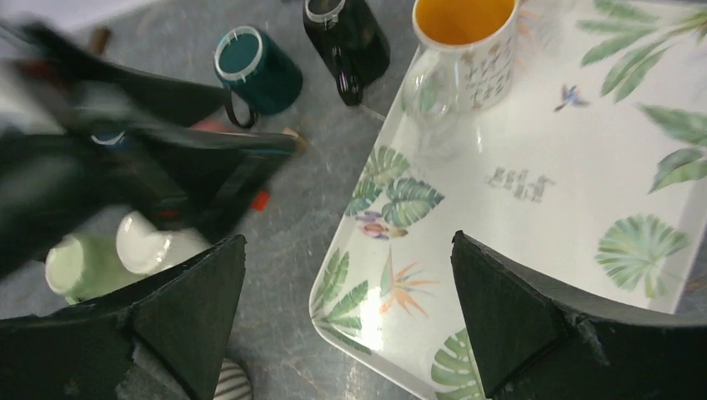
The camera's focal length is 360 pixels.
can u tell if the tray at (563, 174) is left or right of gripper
right
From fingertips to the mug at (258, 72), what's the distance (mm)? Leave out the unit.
348
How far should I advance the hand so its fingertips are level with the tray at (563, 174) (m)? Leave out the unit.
0.164
